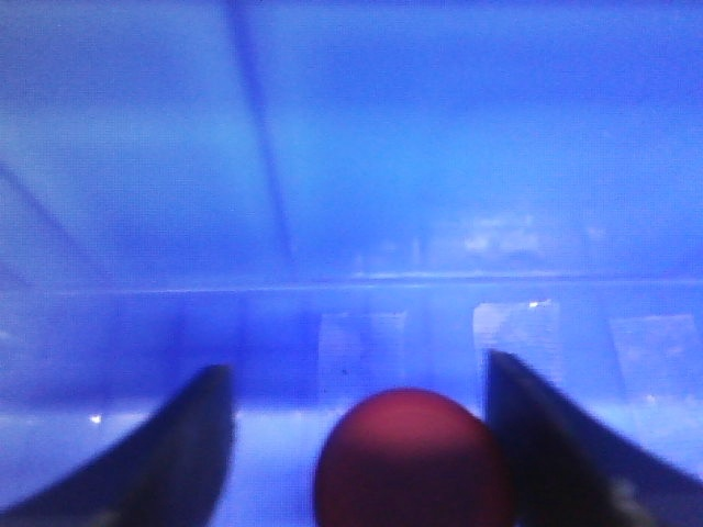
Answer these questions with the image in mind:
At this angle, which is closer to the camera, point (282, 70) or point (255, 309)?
point (282, 70)

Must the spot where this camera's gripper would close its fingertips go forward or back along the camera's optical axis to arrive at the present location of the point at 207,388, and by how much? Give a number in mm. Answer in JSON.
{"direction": "back", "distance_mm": 17}

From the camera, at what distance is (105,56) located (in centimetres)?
10.7

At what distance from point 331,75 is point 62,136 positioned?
0.07 m

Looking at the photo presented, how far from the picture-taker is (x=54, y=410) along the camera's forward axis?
0.595 feet

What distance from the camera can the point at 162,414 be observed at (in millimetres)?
91

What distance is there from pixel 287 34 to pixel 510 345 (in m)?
0.14

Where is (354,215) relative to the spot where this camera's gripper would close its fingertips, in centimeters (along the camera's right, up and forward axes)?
(-0.1, 4.3, 4.5)

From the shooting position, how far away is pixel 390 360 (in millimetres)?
194

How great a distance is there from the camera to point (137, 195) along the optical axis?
0.492ft

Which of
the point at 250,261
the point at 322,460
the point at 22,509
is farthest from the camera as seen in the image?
the point at 250,261

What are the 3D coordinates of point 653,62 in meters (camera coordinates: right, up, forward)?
(0.062, 0.039, 0.112)

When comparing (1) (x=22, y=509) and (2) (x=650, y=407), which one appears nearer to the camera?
(1) (x=22, y=509)

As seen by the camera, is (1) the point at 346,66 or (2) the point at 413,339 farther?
(2) the point at 413,339

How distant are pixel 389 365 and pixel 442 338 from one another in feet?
0.07

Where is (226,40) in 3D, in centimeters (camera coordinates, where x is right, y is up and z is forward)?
(-2.3, 4.0, 10.4)

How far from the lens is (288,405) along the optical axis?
0.19m

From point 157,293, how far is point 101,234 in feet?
0.13

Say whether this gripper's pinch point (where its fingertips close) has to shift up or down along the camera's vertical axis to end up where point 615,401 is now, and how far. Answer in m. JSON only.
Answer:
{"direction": "down", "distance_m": 0.020}

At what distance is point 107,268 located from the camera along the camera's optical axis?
187mm

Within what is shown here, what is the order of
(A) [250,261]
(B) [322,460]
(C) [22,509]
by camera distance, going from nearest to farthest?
(C) [22,509] → (B) [322,460] → (A) [250,261]

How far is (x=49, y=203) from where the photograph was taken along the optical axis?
152mm

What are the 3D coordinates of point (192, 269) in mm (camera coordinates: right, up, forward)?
(-55, -7, 192)

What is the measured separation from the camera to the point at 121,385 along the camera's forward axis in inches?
7.34

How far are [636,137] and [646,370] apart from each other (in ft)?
0.33

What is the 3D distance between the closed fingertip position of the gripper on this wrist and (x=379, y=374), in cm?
7.7

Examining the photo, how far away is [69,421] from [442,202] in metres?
0.14
